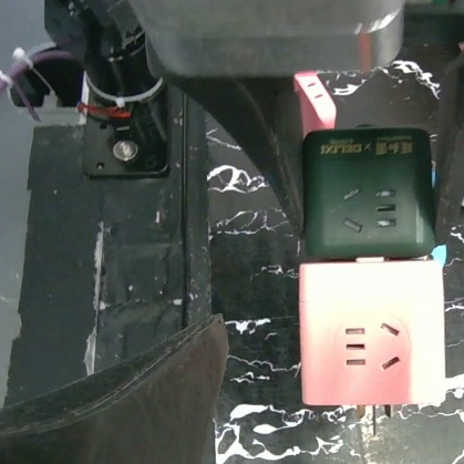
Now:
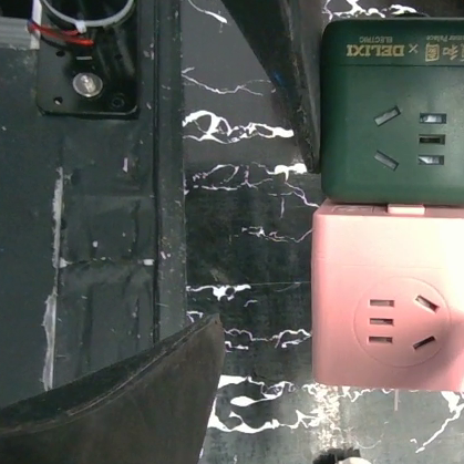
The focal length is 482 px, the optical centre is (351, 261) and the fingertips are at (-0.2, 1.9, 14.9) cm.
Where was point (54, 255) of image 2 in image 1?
[95, 298]
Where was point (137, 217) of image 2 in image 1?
[168, 262]
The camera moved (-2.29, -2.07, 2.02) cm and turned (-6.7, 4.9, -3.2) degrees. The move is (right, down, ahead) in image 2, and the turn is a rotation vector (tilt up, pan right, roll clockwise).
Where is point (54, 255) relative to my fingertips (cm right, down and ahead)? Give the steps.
In image 1: (95, 298)
Lens distortion: small
Corrected for the turn = (95, 298) rotated by (6.7, -4.9, 3.2) degrees = (39, 226)
Parallax in y = 226 - 255 = -29 px
Pixels from centre = 226 - 261 = -35 px
Depth = (focal length * move down - pixels from centre * move ahead) / parallax = (482 * (-2.07) - (-35) * 2.02) / (-29) = (-997.74 - (-70.7)) / (-29) = -927.04 / (-29) = 32.0 cm
Right of the camera ~ -19.9 cm
Down from the camera ~ -0.4 cm
From the fingertips = (right, down, depth) - fingertips = (-19.9, -0.4, 32.0) - (-0.2, 1.9, 14.9) = (-19.7, -2.3, 17.1) cm
If I closed now, would that point be between the fingertips? no
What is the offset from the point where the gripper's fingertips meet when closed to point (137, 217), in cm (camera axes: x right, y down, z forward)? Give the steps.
In image 1: (168, 262)
Lens distortion: small
Corrected for the turn = (168, 262) rotated by (6.7, -4.9, 3.2) degrees = (119, 192)
Parallax in y = 192 - 217 = -25 px
Pixels from centre = 192 - 261 = -69 px
Depth = (focal length * move down - pixels from centre * move ahead) / parallax = (482 * (-2.07) - (-69) * 2.02) / (-25) = (-997.74 - (-139.38)) / (-25) = -858.36 / (-25) = 34.3 cm
Right of the camera = (x - centre x) * depth / focal length = (137 - 351) * 34.3 / 482 = -15.2 cm
Down from the camera = (y - centre y) * depth / focal length = (217 - 261) * 34.3 / 482 = -3.1 cm
From the fingertips = (right, down, depth) - fingertips = (-15.2, -3.1, 34.3) - (-0.2, 1.9, 14.9) = (-15.0, -5.0, 19.4) cm
If I closed now, would that point be between the fingertips? no
